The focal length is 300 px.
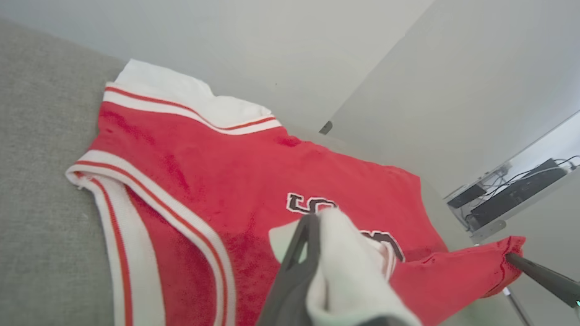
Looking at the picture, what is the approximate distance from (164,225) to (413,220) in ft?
1.112

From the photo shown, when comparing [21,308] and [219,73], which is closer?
[21,308]

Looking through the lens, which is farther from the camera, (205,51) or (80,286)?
(205,51)

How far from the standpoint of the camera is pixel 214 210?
229 mm

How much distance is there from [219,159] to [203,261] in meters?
0.092

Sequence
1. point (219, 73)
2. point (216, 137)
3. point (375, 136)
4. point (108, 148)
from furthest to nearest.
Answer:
point (375, 136) > point (219, 73) > point (216, 137) > point (108, 148)

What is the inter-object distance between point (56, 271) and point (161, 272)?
4.9 cm

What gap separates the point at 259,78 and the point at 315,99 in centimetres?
14.3

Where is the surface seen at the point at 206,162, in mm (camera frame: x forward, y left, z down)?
(253, 67, -1)

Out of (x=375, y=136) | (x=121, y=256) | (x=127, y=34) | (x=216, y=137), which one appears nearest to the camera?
(x=121, y=256)

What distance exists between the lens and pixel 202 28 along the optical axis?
48.3 centimetres

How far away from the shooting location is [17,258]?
15.1cm

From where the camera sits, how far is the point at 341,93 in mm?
680

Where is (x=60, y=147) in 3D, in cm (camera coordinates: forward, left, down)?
(20.2, 14.4, -1.0)

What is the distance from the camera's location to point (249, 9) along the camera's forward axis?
0.483 m

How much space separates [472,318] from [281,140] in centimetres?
34.1

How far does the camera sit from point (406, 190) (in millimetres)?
469

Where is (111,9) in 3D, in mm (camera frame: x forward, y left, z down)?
(426, 237, -206)

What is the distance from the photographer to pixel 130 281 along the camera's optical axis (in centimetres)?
17.1

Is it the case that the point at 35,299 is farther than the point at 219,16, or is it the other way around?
the point at 219,16

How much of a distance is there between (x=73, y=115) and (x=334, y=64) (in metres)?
0.484

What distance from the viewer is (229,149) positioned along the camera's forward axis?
0.279 metres

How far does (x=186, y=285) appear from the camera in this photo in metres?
0.184
